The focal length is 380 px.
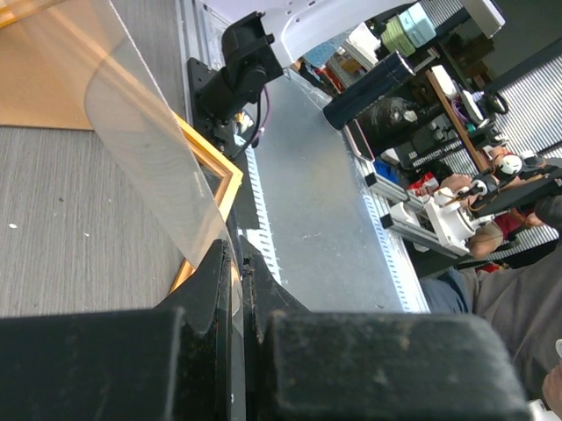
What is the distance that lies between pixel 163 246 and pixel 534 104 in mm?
4235

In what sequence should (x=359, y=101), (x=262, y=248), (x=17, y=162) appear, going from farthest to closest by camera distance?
(x=359, y=101) > (x=262, y=248) > (x=17, y=162)

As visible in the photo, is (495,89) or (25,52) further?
(495,89)

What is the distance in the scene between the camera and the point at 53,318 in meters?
0.033

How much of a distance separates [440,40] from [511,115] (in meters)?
1.108

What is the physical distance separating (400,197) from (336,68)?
385 millimetres

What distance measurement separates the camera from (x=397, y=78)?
32.54 inches

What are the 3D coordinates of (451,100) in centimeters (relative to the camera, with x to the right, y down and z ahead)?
(121.4, -78.8, 281.1)

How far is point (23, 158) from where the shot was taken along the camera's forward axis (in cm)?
33.0

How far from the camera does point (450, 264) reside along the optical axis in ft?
3.607

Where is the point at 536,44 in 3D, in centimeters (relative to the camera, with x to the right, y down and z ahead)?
(239.9, -157.3, 377.0)

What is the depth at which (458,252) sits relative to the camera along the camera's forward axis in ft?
3.474

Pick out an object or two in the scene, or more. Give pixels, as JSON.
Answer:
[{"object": "clear plastic sheet", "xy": [149, 150]}]

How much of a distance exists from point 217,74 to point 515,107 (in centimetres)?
406.8

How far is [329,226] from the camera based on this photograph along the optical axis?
683mm

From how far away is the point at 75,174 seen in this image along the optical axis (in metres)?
0.362

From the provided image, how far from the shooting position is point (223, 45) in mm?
509

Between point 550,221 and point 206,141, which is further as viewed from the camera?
point 550,221
